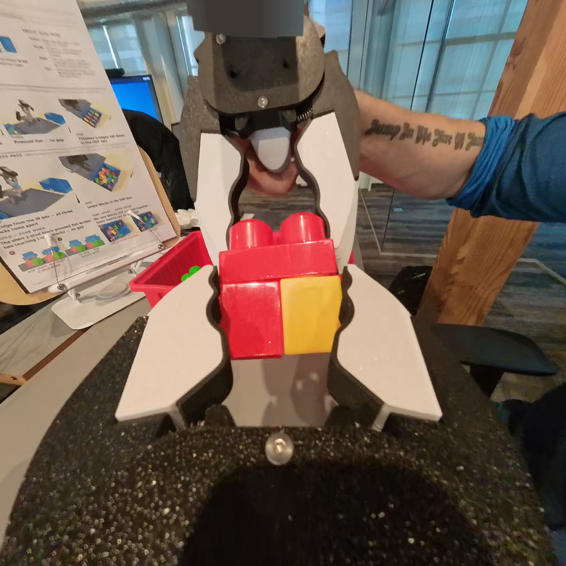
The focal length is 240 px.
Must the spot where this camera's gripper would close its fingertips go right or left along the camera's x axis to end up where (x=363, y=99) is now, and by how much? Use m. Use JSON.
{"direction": "right", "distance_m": 0.081}

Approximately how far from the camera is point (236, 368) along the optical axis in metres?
0.395

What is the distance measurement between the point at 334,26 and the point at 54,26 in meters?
5.066

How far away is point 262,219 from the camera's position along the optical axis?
346.0 centimetres

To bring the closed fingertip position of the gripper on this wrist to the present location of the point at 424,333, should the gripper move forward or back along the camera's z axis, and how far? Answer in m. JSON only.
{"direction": "back", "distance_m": 0.062}

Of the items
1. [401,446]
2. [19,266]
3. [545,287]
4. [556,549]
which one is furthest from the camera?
[545,287]

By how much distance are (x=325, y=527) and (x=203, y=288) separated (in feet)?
0.280

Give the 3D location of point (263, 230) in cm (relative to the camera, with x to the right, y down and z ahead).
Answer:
(-1.1, -3.0, 13.6)

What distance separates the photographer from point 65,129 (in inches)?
16.50

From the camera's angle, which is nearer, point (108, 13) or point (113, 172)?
point (113, 172)

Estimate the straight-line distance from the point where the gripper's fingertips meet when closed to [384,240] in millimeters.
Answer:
2866

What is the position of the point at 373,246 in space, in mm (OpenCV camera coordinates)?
(986, -404, 2592)

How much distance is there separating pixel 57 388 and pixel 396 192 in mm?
5076

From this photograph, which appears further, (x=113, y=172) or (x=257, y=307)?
(x=113, y=172)

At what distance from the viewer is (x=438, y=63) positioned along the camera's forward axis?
3.725m

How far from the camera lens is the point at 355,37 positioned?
3.741 m

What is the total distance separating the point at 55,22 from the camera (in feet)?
1.296

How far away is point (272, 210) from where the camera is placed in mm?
3810

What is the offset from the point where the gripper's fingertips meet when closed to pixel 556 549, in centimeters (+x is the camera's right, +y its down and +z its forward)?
(25.4, 25.6, 7.6)

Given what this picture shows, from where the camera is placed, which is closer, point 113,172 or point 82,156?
point 82,156

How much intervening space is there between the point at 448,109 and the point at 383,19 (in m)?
1.698

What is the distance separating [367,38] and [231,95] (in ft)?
17.388

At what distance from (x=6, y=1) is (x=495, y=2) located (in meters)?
5.653

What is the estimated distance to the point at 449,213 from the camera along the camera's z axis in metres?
3.370

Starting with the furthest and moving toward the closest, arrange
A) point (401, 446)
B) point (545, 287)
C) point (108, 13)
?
point (108, 13) → point (545, 287) → point (401, 446)

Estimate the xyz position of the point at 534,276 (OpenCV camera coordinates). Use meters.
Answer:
(2.078, -0.055, 1.961)

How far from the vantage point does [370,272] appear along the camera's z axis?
2.128 m
